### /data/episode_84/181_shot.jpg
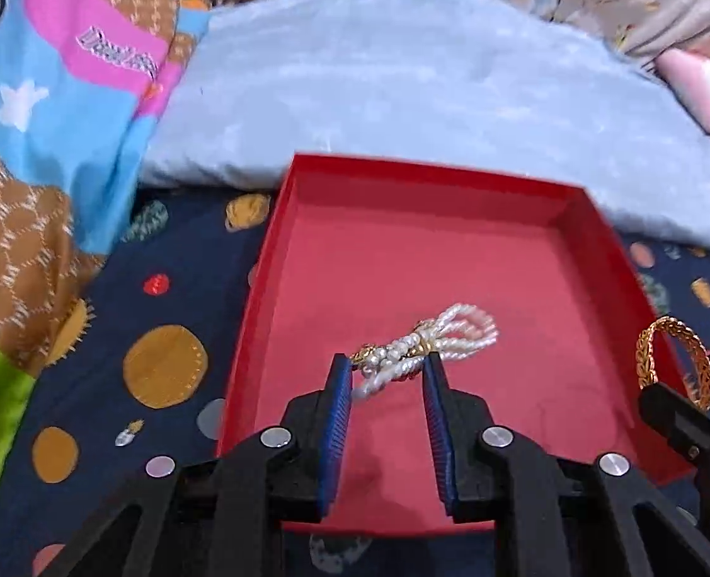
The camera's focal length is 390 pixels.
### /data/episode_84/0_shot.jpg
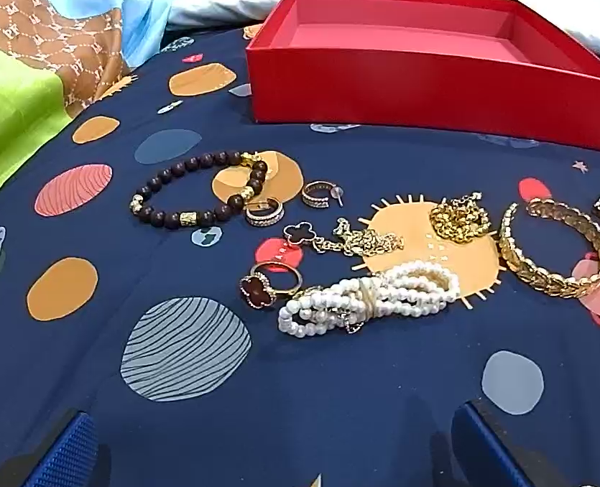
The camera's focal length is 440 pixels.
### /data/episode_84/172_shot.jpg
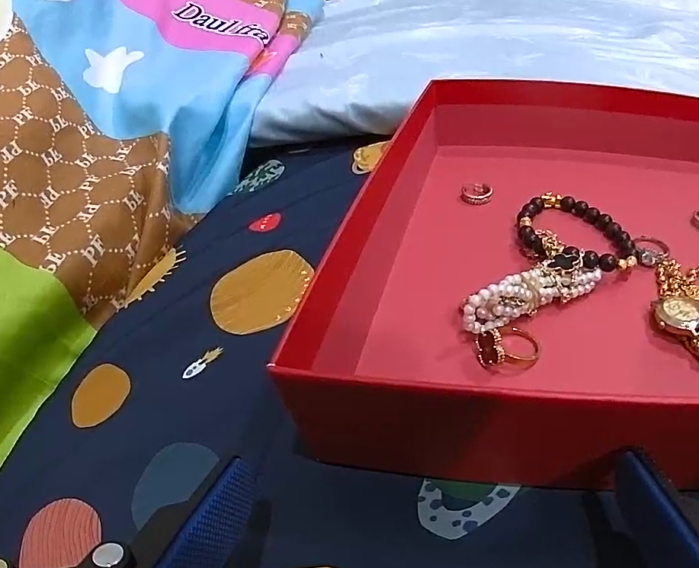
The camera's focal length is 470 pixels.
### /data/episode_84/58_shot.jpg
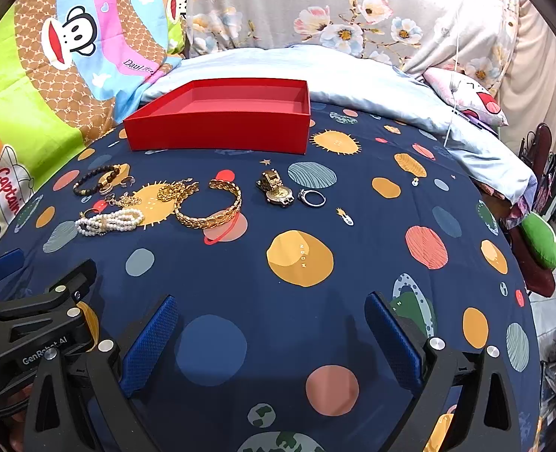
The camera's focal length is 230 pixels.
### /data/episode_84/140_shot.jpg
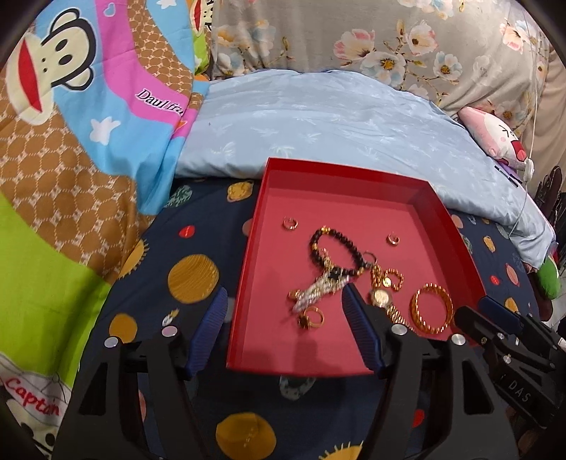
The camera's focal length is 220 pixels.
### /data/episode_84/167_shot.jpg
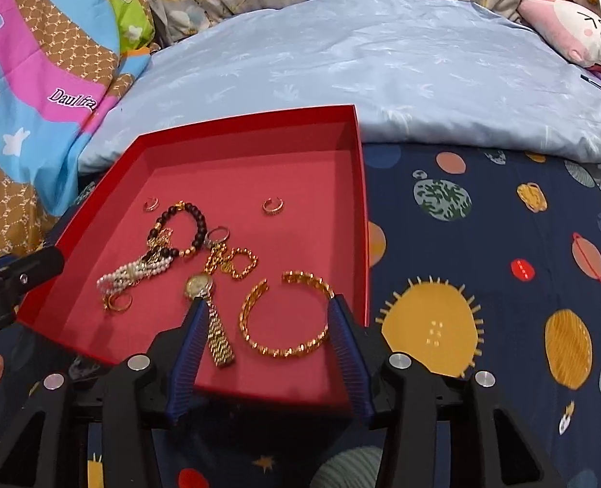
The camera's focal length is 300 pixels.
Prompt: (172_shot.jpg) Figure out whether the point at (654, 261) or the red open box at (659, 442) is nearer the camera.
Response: It looks like the red open box at (659, 442) is nearer.

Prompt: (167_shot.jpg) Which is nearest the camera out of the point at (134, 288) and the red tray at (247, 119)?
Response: Going with the point at (134, 288).

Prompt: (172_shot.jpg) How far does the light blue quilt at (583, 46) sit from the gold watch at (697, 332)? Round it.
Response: Somewhere around 35 cm.

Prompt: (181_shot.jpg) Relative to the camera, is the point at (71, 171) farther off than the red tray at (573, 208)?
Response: No

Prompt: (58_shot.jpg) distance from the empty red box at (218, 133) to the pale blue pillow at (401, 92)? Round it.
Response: Just about 66 cm.

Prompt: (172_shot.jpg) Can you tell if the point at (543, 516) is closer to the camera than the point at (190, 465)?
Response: Yes

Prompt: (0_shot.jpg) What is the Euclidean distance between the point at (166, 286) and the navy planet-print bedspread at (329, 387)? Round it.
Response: Straight line: 8 cm.

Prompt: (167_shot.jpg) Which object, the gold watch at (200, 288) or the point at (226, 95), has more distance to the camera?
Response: the point at (226, 95)

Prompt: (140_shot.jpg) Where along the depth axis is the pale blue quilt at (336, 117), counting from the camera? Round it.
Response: Its depth is about 45 cm.

